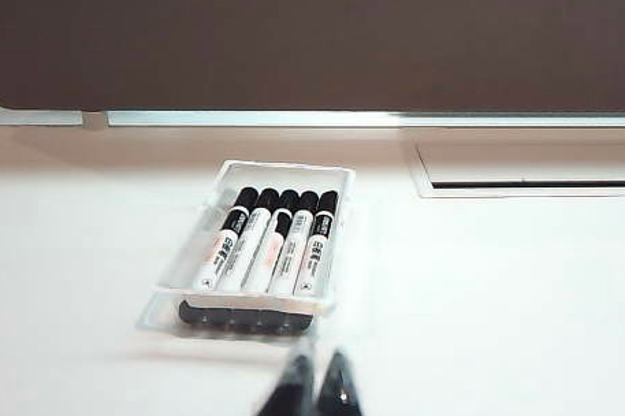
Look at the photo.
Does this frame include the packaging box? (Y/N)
Y.
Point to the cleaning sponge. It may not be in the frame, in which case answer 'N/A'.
N/A
